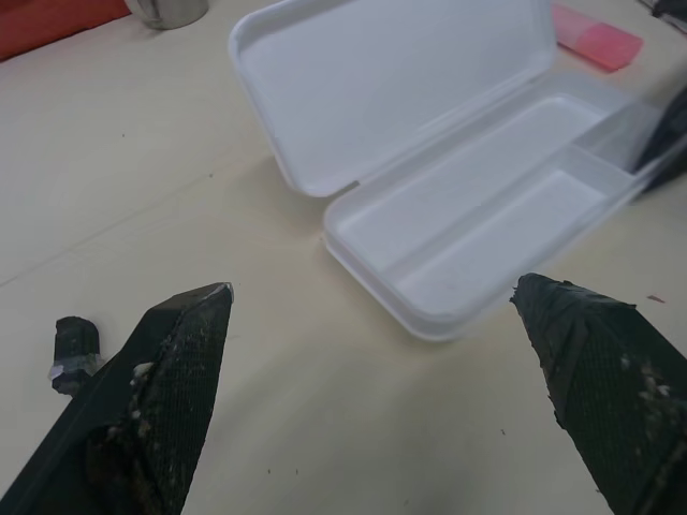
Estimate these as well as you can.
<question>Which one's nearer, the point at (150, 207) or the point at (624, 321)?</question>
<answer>point at (624, 321)</answer>
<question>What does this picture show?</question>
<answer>An open, empty white plastic case with compartments sits on a pale tabletop between two dark gripper fingers, with a pink object and a few other items near the edges.</answer>
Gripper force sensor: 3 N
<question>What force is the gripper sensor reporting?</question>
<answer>The gripper force sensor reports 3 N.</answer>
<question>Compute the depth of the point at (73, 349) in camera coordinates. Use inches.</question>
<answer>7.6</answer>
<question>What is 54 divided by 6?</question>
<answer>Nine</answer>
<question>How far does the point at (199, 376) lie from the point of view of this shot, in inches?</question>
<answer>3.1</answer>
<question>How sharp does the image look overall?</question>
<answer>Somewhat soft and blurry</answer>
